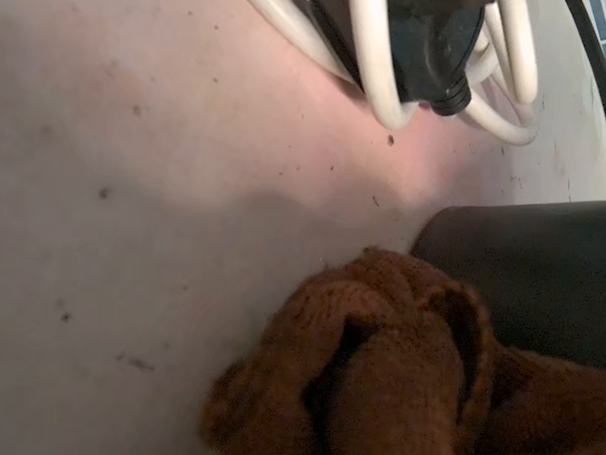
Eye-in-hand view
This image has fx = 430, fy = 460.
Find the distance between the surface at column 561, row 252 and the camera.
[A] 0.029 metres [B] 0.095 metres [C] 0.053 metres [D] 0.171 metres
B
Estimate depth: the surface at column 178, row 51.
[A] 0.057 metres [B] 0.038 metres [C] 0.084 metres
C
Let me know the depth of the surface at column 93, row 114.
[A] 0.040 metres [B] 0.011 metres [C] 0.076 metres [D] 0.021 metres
C
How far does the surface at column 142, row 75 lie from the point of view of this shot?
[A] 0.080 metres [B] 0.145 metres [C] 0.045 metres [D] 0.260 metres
A
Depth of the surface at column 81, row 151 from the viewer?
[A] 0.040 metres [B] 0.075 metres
B
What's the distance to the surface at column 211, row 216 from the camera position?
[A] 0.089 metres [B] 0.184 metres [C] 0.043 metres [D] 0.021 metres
A
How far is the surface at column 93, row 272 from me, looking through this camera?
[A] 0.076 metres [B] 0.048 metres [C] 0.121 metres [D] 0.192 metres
A
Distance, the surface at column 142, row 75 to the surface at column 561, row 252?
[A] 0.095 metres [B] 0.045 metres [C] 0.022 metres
A
